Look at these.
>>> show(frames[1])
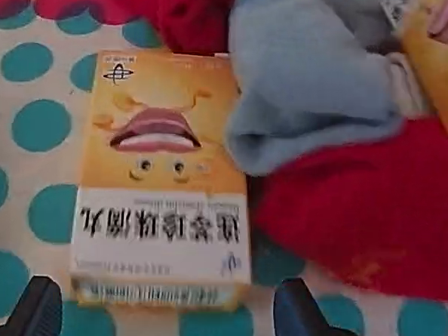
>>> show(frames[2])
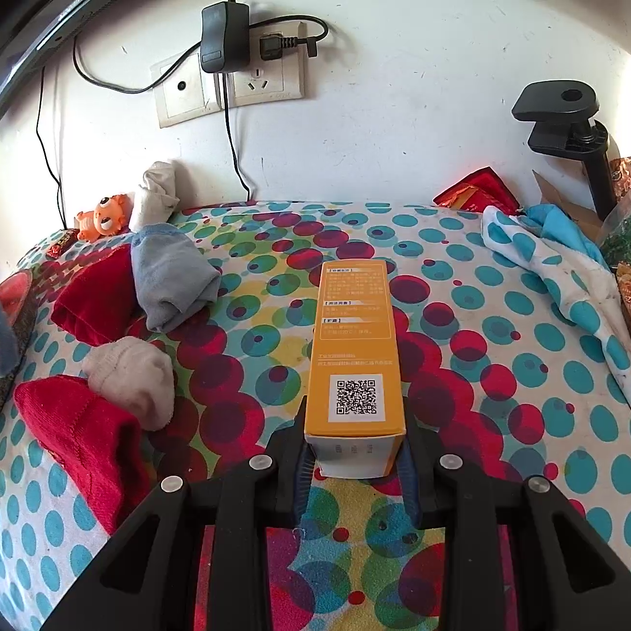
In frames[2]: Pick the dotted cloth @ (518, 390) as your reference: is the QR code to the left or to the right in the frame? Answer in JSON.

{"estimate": "left"}

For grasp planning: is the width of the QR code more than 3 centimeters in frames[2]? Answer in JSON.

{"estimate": false}

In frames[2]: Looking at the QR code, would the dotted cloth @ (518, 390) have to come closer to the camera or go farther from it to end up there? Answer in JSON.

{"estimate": "closer"}

